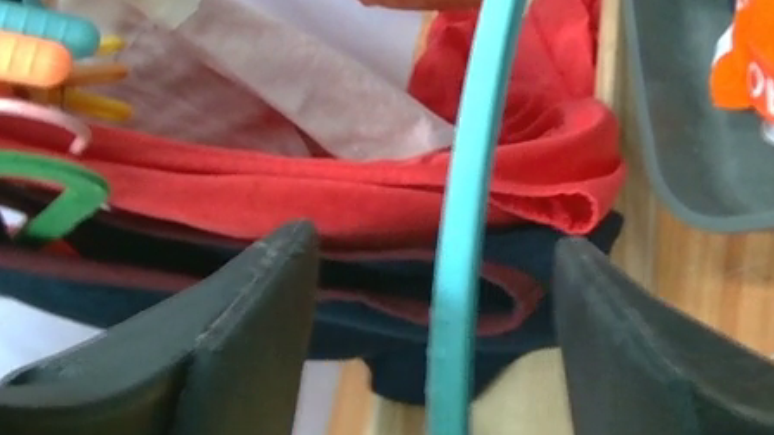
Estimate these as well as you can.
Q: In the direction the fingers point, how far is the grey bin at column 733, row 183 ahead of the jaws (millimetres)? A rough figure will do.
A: 200
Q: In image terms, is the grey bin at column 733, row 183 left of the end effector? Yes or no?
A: no
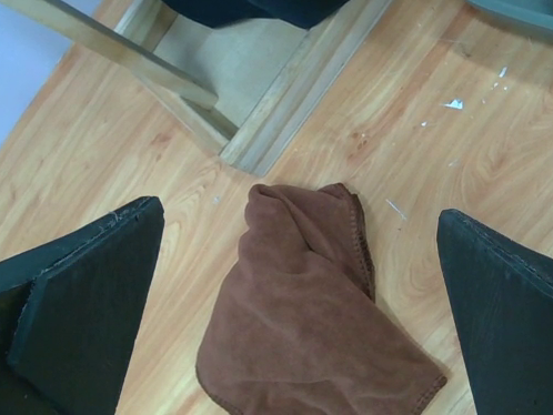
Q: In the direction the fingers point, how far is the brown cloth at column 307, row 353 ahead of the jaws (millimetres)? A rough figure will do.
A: 24
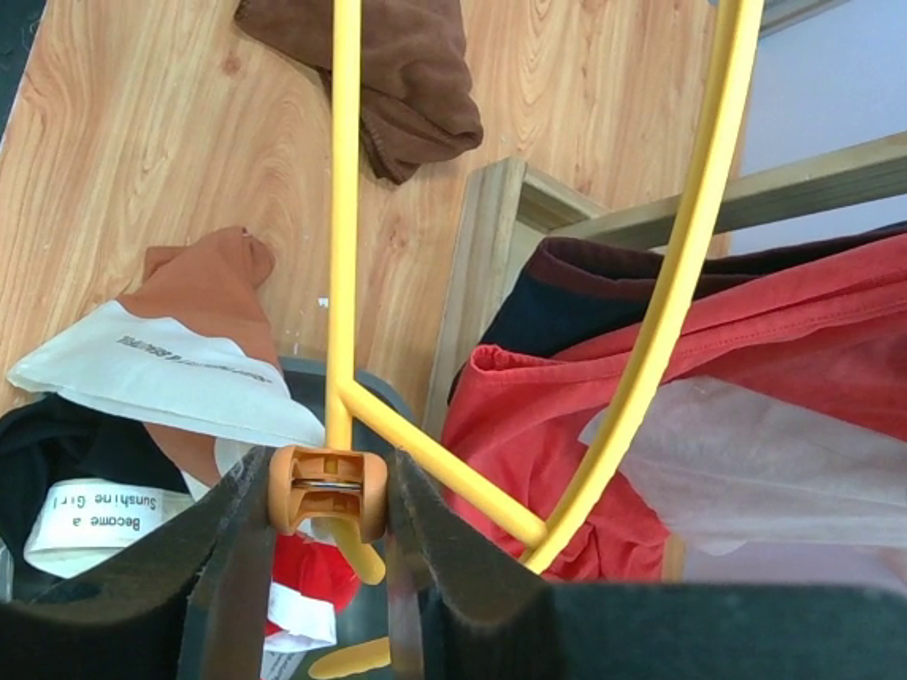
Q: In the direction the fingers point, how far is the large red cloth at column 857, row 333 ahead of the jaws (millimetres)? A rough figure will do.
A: 113
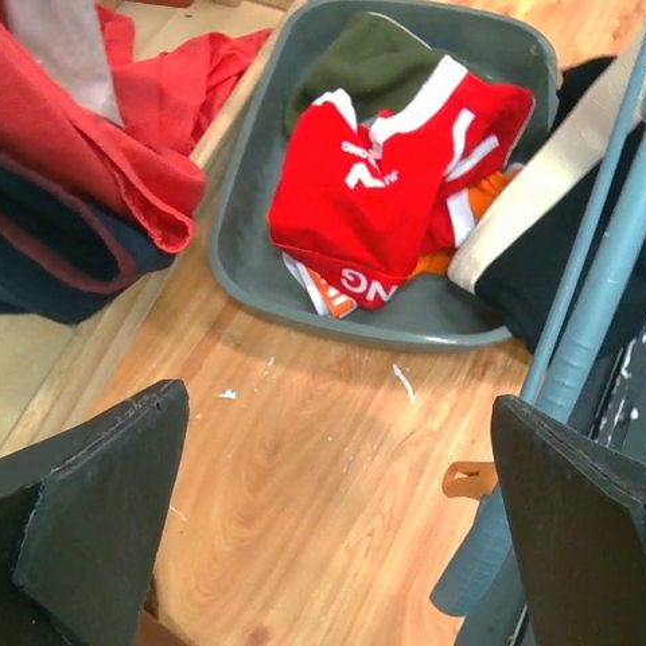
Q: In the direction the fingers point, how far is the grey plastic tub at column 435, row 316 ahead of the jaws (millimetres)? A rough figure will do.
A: 234
